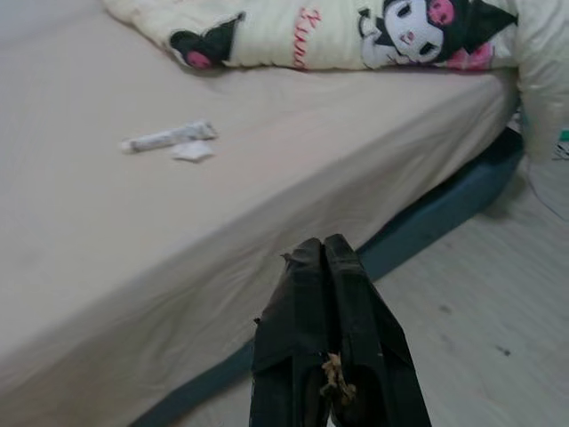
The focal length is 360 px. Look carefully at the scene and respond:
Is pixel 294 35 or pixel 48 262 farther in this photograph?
pixel 294 35

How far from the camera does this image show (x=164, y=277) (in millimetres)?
429

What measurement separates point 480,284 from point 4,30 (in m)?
1.268

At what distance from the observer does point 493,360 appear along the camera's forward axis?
74.5 cm

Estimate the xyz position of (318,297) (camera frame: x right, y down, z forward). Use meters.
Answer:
(0.007, 0.018, 0.075)

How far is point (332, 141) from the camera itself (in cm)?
49.8

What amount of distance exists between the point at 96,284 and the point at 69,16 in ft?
2.580

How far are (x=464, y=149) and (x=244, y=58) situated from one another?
15.48 inches

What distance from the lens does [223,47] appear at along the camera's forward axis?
0.578m

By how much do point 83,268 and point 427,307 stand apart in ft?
2.278

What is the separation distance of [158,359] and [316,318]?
0.508 metres

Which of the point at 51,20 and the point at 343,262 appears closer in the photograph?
the point at 343,262

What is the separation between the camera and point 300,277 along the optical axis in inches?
3.12

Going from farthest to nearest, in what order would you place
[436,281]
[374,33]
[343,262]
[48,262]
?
[436,281]
[374,33]
[48,262]
[343,262]

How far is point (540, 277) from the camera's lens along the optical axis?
81.2 cm

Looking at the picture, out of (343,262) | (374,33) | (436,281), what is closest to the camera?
(343,262)

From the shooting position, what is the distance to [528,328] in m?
0.770

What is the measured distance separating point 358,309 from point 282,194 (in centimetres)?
39.1

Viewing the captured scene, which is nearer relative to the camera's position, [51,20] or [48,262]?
[48,262]

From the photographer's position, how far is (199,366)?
1.852 feet

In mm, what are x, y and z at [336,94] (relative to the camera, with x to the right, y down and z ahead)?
(77, -174, 549)

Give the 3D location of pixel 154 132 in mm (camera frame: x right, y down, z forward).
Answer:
(-204, -118, 558)

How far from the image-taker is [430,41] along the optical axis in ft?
1.689
